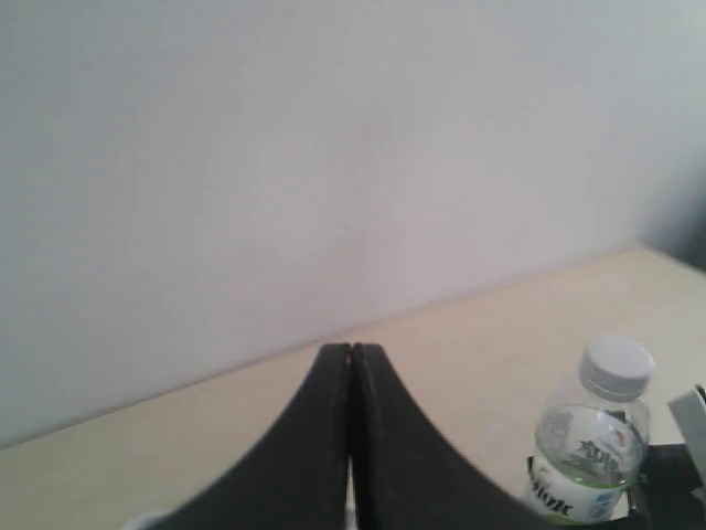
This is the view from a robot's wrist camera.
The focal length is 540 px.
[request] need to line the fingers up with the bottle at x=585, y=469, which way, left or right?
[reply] right
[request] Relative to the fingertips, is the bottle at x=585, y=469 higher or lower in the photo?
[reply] lower
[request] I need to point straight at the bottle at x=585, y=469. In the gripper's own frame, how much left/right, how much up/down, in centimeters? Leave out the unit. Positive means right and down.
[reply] (15.3, 19.7)
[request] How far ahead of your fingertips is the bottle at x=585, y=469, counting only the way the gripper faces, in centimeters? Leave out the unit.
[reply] 18.6
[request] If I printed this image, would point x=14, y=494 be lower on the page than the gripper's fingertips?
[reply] yes
